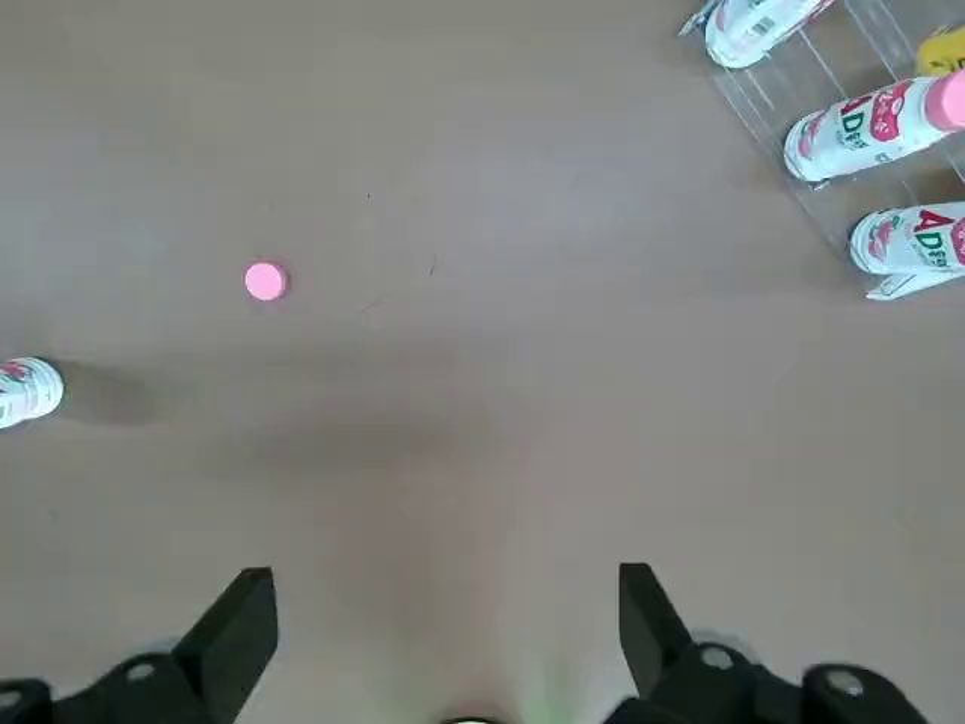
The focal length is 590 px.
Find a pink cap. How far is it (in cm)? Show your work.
Location: (264, 279)
Edge pixels: (245, 282), (287, 282)
Apparent size = 287 - 245 = 42 px
Real size: about 4.5 cm
Depth = focal length * real size / apparent size = 590 * 4.5 / 42 = 63.2 cm
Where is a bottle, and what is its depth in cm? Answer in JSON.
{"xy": [29, 389], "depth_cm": 58.8}
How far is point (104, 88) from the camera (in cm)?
58.6
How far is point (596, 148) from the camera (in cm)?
59.5
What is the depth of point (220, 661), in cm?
11.1
